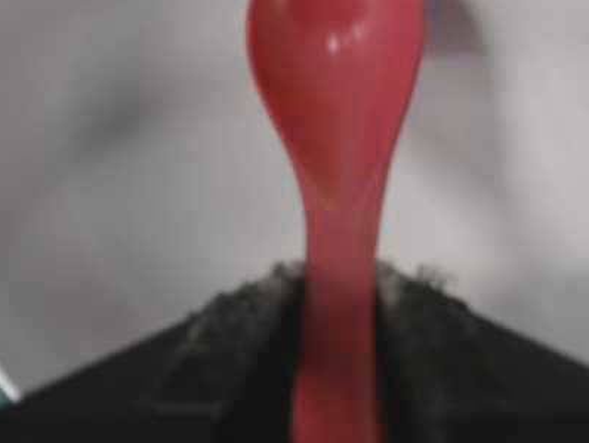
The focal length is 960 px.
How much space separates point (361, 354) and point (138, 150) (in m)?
0.093

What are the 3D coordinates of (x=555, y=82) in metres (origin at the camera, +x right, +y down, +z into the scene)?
(0.057, -0.030, 0.208)

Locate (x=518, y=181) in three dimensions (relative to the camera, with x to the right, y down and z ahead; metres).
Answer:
(0.051, -0.009, 0.216)

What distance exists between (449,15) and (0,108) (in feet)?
0.330

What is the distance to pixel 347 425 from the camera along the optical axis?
0.503 ft

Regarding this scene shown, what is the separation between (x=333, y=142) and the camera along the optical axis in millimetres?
170

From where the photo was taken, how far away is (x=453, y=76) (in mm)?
224

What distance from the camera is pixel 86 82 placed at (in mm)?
218

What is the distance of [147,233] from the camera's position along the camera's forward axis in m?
0.225

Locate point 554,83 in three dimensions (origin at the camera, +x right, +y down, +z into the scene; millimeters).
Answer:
(57, -30, 209)

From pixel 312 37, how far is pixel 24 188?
2.86 inches

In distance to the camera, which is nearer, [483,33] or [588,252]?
[588,252]

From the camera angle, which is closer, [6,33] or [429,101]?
[6,33]

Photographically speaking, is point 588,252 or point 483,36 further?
point 483,36

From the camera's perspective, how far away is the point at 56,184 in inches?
8.38

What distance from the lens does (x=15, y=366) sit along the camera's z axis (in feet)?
0.623

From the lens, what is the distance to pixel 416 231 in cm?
22.6

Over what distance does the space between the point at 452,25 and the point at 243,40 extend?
0.160 ft

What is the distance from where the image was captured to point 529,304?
0.203 m

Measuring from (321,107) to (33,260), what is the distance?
73 millimetres

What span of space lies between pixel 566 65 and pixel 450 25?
30mm
